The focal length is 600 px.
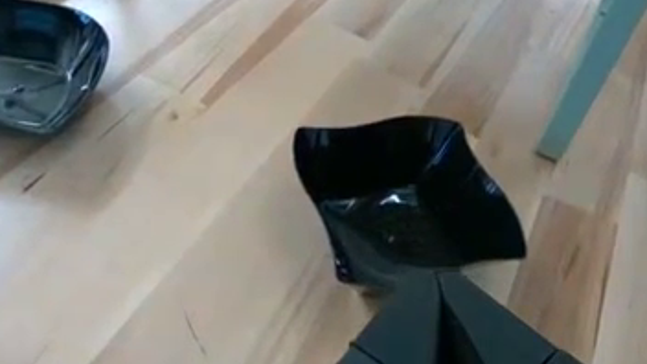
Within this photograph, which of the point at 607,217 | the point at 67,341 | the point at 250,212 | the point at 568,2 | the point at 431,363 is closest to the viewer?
the point at 431,363

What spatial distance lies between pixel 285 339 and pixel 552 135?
7.46 inches

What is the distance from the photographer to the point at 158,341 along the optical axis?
23.6 centimetres

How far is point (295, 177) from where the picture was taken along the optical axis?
30.2 centimetres

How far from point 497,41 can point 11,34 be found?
0.30 meters

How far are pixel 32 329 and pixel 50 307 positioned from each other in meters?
0.01

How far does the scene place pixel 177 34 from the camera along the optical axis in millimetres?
365

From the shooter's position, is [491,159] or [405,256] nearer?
[405,256]

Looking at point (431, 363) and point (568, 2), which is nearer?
point (431, 363)

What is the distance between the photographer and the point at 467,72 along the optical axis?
38.3cm

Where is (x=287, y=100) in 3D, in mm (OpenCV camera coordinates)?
(-19, -46, 340)

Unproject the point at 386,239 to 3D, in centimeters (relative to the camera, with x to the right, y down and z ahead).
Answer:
(3.1, 2.8, 28.2)

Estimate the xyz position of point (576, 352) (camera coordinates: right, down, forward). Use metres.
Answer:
(0.113, 0.076, 0.254)

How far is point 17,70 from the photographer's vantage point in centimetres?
30.9

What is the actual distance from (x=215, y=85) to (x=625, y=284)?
0.24 meters

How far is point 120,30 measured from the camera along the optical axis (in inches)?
14.16

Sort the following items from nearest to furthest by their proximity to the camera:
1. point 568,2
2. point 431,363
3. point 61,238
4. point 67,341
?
point 431,363 → point 67,341 → point 61,238 → point 568,2

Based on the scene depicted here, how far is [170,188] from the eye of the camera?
0.29 meters

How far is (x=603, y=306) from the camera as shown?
27.3 centimetres

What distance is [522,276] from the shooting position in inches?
10.98

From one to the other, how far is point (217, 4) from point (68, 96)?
0.428 ft

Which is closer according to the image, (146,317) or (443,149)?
(146,317)

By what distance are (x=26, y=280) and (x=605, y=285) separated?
0.26m
